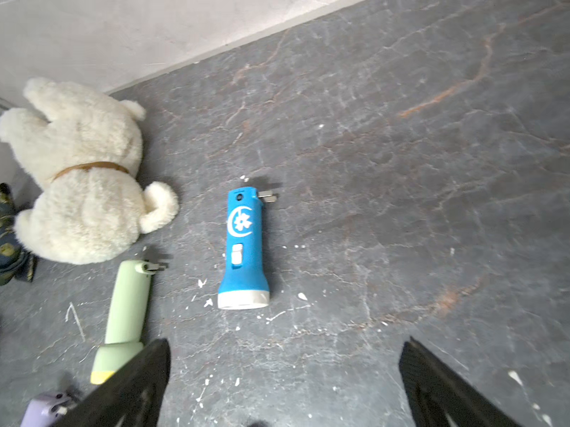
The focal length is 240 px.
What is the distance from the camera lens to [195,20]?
374mm

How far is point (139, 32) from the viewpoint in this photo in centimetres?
39.9

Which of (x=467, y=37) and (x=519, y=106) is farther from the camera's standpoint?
(x=467, y=37)

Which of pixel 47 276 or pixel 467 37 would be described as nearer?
pixel 467 37

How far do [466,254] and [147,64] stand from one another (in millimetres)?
565

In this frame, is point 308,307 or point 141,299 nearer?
point 308,307

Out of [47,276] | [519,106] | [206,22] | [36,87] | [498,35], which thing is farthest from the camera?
[47,276]

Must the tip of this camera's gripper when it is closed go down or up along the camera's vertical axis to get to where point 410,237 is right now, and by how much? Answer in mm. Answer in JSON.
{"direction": "up", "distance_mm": 31}

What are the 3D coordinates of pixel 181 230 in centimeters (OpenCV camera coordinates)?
(-13.4, 2.0, 31.3)

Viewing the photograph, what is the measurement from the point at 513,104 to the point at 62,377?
0.594 metres

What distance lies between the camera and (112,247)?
28.8 centimetres

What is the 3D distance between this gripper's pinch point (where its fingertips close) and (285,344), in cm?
14.6

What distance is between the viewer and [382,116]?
0.247 meters

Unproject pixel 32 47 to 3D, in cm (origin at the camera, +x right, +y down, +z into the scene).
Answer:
(-45.5, -27.9, 43.8)

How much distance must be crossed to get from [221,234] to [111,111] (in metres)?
0.228

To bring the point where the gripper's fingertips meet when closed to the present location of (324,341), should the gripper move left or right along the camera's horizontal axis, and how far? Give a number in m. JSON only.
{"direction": "right", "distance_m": 0.033}

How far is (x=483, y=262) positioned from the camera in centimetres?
18.4

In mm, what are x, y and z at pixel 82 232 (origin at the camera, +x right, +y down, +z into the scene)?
(-222, 19, 265)

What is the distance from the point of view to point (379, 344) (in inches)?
7.75

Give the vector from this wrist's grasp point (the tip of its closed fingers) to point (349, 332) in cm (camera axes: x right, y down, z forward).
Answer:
(5.5, 4.6, 11.3)

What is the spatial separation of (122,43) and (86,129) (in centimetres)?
20.6

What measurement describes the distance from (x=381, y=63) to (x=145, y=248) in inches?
14.30

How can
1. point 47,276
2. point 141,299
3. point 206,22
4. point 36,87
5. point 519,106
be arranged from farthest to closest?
1. point 47,276
2. point 206,22
3. point 36,87
4. point 141,299
5. point 519,106

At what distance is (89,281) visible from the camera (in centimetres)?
35.6

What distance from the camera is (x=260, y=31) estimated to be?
1.173 feet

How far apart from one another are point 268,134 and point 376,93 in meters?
0.130

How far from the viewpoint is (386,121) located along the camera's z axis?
9.60 inches
